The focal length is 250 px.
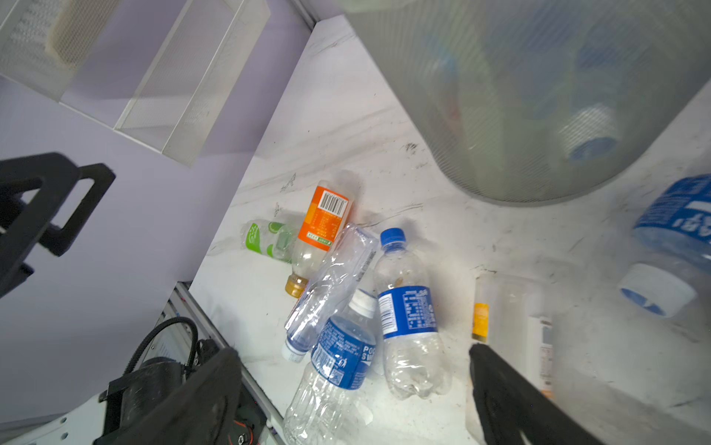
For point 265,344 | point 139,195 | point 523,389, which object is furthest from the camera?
point 139,195

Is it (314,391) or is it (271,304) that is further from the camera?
(271,304)

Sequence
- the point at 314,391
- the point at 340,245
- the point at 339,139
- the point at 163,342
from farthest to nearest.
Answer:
the point at 163,342 > the point at 339,139 > the point at 340,245 > the point at 314,391

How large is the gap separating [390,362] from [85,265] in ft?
1.949

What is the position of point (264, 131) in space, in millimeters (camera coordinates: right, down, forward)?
(-232, -215, 667)

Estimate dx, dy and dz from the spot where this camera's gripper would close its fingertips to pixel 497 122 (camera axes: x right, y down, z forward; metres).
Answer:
(0.090, -0.105, 0.059)

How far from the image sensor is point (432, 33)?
11.2 centimetres

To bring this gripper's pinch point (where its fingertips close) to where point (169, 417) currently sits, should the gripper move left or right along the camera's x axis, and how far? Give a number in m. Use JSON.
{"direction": "left", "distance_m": 0.047}

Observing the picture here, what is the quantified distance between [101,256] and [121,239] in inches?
1.65

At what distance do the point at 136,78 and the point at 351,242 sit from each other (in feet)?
1.591

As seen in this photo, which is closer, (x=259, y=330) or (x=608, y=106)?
(x=608, y=106)

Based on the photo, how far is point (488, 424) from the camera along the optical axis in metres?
0.083

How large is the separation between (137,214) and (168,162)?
11.7 cm

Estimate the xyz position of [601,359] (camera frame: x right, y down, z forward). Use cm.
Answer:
(20.5, 10.8, 20.3)

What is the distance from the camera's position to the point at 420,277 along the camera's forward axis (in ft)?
0.885

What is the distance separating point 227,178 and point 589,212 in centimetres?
66.9

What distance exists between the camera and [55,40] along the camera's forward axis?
29.7 cm

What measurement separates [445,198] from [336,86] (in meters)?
0.341

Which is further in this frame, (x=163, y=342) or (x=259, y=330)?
(x=163, y=342)

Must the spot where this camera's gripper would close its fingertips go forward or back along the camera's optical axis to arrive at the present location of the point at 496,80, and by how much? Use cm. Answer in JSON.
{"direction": "forward", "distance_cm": 2.9}

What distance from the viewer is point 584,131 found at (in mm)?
153

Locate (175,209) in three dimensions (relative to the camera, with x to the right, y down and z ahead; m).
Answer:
(-0.396, -0.016, 0.561)

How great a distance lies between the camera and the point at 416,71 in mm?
142

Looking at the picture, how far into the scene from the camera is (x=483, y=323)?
211 millimetres

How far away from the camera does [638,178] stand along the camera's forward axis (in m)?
0.227

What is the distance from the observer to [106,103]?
43.2cm

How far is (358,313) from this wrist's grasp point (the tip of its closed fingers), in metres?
0.194
